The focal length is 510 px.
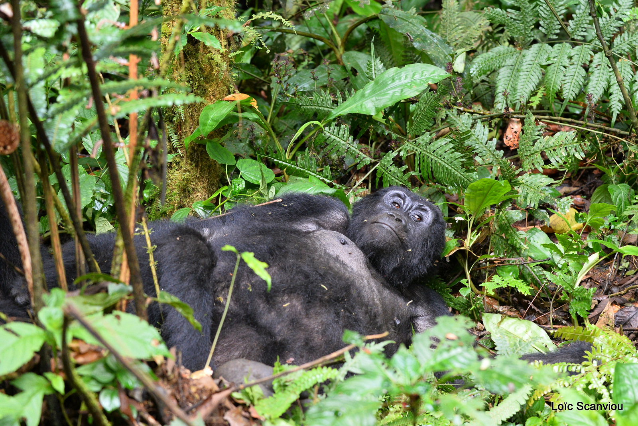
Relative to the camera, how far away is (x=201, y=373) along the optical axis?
7.01 ft

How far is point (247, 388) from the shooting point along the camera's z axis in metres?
2.12

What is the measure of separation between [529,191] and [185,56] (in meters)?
2.96

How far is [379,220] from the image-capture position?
3.60 metres

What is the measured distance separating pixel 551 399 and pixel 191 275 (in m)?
1.98

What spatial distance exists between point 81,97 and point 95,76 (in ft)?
0.38

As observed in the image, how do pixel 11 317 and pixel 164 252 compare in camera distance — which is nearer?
pixel 11 317

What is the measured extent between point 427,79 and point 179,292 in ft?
8.57

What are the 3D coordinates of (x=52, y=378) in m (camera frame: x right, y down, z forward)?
(-0.83, 0.52, 1.59)

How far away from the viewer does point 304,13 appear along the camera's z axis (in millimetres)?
5281

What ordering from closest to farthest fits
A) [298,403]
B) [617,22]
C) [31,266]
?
[31,266] → [298,403] → [617,22]

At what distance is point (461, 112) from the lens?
4.78m

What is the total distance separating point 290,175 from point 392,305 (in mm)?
1671

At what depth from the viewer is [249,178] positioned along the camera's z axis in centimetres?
412

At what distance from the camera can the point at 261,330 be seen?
294 centimetres

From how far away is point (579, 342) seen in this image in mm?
3283

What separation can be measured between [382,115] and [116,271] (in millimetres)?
3380

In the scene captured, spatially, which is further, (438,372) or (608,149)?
(608,149)

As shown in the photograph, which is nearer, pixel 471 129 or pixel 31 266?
pixel 31 266

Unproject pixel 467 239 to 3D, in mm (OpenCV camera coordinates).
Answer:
(1139, 201, 3900)

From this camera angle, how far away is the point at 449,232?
165 inches

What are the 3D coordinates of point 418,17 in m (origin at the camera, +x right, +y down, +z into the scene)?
(1.01, -2.00, 5.22)

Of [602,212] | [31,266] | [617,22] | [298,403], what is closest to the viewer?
[31,266]
